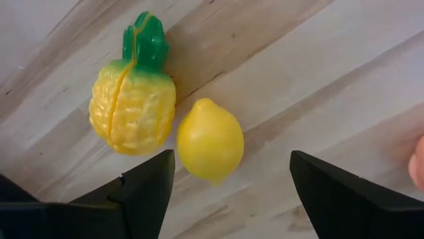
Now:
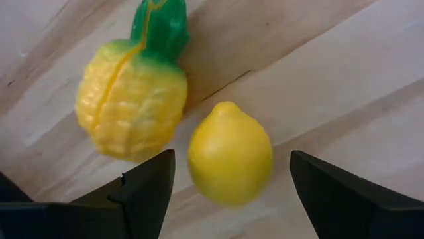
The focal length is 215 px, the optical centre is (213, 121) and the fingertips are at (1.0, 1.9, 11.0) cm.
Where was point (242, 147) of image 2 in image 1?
[217, 133]
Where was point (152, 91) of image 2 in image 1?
[149, 96]
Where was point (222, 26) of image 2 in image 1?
[196, 38]
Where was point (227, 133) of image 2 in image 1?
[206, 124]
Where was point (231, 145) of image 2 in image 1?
[209, 132]
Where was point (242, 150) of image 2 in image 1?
[217, 135]
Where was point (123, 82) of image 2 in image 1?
[125, 93]
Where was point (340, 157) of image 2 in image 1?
[296, 135]
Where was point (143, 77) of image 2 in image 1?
[139, 86]
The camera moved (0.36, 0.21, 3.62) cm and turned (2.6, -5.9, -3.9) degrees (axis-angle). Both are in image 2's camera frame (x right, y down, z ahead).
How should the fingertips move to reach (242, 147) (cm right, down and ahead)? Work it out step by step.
In image 1: (217, 133)
Lens distortion: small
With the camera's turn undone = (217, 133) rotated by (-2.6, 5.9, 3.9) degrees = (238, 144)
Disparity in x = 238 − 242 = -4 px, too small to triangulate
Depth ≈ 11.4 cm
Right of the camera = (x − centre x) × depth ÷ focal length = (242 − 213) × 11.4 ÷ 215 = 1.5 cm
Down from the camera = (y − centre y) × depth ÷ focal length = (147 − 121) × 11.4 ÷ 215 = 1.4 cm
From the fingertips = (right, down, depth) − fingertips = (1.5, 1.4, 11.4) − (1.0, 1.9, 11.0) = (0.5, -0.5, 0.4) cm
Between the fingers? maybe
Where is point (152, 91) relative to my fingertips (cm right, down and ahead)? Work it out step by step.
In image 1: (149, 96)
Lens distortion: small
With the camera's turn undone = (149, 96) rotated by (-2.6, 5.9, 3.9) degrees = (174, 103)
Disparity in x = 174 − 152 = 22 px
Pixels from centre = 174 − 213 = -39 px
Depth = (focal length × move right − pixels from centre × move ahead) ÷ disparity = (215 × 0.36 − (-39) × 3.62) ÷ 22 = (77.4 − (-141.18)) ÷ 22 = 218.58 ÷ 22 = 9.9 cm
Right of the camera = (x − centre x) × depth ÷ focal length = (152 − 213) × 9.9 ÷ 215 = -2.8 cm
Down from the camera = (y − centre y) × depth ÷ focal length = (91 − 121) × 9.9 ÷ 215 = -1.4 cm
From the fingertips = (right, down, depth) − fingertips = (-2.8, -1.4, 9.9) − (1.0, 1.9, 11.0) = (-3.8, -3.3, -1.1) cm
Between the fingers? no
